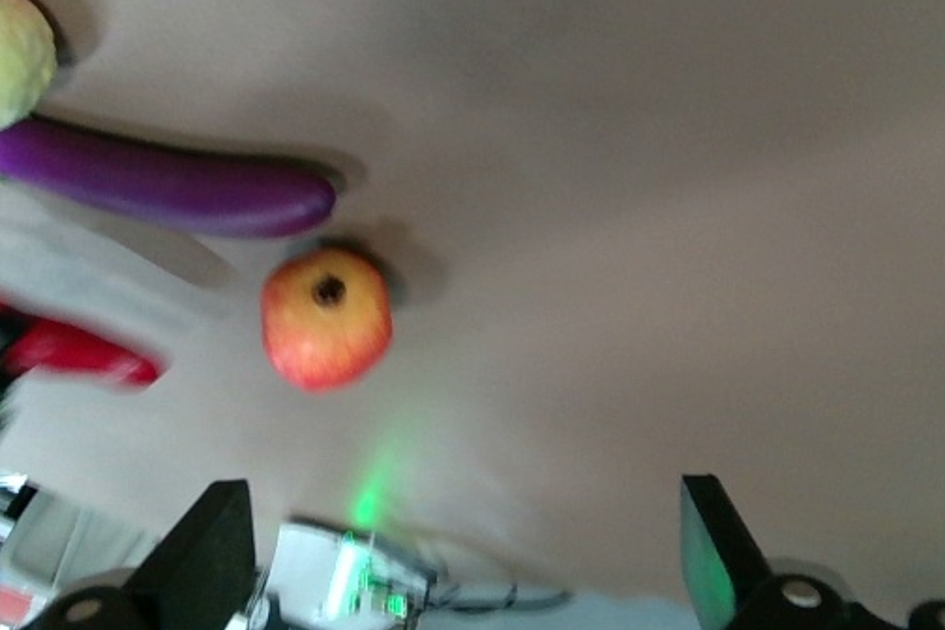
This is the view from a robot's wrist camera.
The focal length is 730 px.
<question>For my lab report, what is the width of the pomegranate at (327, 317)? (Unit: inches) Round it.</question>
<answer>3 in.</answer>
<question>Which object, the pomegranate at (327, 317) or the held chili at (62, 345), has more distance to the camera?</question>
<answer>The held chili.</answer>
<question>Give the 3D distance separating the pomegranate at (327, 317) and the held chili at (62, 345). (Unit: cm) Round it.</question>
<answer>25 cm.</answer>
